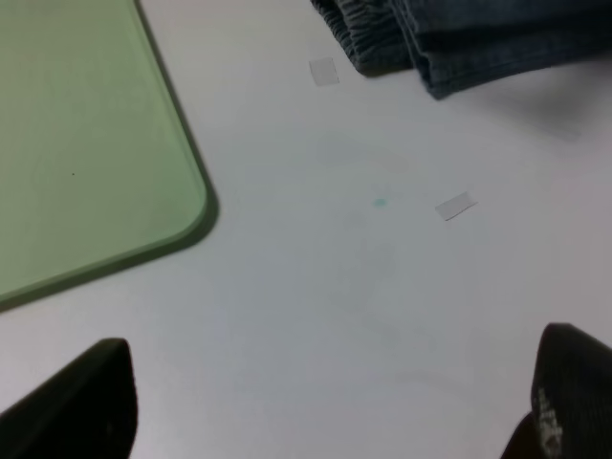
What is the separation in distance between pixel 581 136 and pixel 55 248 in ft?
1.24

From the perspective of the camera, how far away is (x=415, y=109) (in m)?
0.45

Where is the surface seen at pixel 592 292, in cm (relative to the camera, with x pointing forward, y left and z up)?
(36.7, -18.0, -3.9)

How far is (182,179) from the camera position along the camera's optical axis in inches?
16.38

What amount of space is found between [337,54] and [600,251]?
24.7 centimetres

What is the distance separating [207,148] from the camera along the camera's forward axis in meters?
0.43

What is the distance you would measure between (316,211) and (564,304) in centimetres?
16.8

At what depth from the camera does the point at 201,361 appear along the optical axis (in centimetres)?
34.9

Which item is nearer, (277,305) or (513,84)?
(277,305)

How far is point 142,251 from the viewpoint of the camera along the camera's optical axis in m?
0.39

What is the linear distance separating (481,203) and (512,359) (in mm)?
110

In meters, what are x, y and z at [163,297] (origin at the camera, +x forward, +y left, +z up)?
(0.371, 0.089, -0.043)

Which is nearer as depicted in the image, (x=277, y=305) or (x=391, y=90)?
(x=277, y=305)

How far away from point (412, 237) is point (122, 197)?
202 millimetres

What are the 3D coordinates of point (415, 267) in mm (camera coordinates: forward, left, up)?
(378, -72, -24)

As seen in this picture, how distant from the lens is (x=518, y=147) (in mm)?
425

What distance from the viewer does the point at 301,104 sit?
45.1 centimetres

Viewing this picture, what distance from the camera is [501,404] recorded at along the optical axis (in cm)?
33.3

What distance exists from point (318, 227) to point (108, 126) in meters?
0.18

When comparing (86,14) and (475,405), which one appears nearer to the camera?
(475,405)

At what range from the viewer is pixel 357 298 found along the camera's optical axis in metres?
0.37
